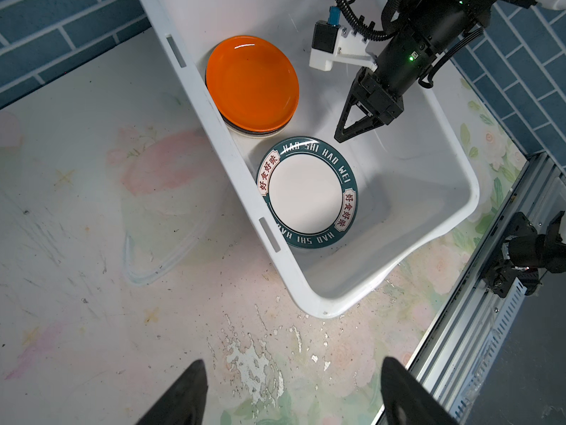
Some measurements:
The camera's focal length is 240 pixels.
Right now, the orange plate near column 252, row 81 is 43 centimeters from the gripper tips.
Aligning the TCP with the smooth white plastic bin near column 472, row 196 requires a shift to the right.
The glossy white plate near column 307, row 193 sits 35 centimeters from the gripper's fingertips.
